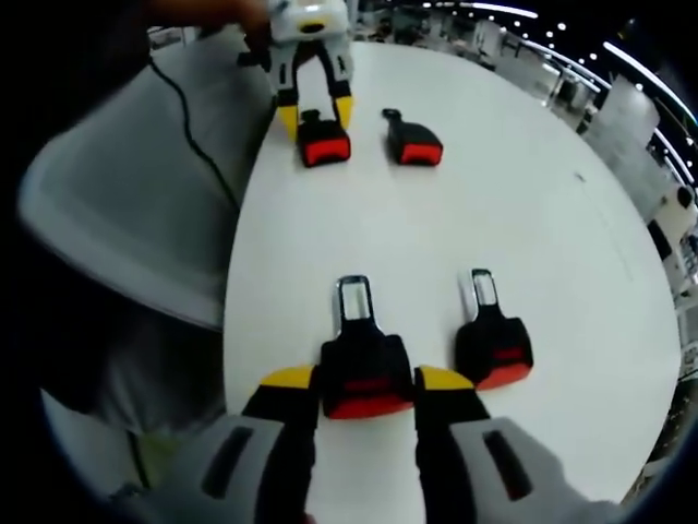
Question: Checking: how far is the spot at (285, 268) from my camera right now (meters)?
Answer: 0.167 metres

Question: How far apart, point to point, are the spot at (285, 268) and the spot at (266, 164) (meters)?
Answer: 0.137 metres

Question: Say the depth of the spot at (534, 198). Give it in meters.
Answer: 0.229 metres

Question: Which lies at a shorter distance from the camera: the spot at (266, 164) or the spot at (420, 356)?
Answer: the spot at (420, 356)

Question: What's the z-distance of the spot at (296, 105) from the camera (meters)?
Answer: 0.202 metres

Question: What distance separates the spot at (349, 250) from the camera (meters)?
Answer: 0.176 metres

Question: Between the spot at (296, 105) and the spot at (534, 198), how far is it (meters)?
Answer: 0.316 metres

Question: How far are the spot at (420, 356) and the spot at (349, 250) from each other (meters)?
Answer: 0.093 metres

